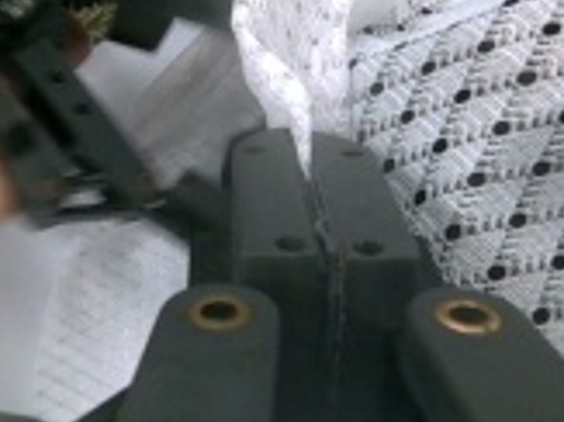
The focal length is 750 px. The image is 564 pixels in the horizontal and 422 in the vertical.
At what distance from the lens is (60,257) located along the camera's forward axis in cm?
25.9

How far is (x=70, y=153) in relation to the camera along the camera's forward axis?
0.590 ft

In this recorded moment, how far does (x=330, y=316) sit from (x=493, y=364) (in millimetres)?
21

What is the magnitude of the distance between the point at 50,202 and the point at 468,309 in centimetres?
12.9

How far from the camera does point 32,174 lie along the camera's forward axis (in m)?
0.17

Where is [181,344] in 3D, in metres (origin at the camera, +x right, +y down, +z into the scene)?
(-0.009, 0.012, 0.067)

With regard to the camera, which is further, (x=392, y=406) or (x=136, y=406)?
(x=392, y=406)

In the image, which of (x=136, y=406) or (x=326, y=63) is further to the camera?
(x=326, y=63)

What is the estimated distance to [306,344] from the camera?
0.08 meters

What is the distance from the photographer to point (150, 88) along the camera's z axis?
0.29 m

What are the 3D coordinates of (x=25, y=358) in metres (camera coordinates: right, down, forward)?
(-0.082, 0.047, 0.240)

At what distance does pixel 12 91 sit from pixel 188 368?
0.13 metres

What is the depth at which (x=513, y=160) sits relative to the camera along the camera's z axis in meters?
0.14

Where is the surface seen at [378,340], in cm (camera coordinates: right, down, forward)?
(1.0, 1.3, 8.1)

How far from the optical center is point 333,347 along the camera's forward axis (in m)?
0.08

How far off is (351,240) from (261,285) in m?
0.01

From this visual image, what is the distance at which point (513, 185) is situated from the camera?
0.14m

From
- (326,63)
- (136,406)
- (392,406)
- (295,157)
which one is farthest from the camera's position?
(326,63)

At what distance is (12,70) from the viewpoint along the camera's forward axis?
17.7 centimetres

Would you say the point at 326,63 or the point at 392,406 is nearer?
the point at 392,406

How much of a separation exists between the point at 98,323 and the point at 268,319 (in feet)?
0.59

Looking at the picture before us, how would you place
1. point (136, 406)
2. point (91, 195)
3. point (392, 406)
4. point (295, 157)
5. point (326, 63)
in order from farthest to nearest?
point (91, 195) → point (326, 63) → point (295, 157) → point (392, 406) → point (136, 406)

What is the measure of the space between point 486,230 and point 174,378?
0.09 m
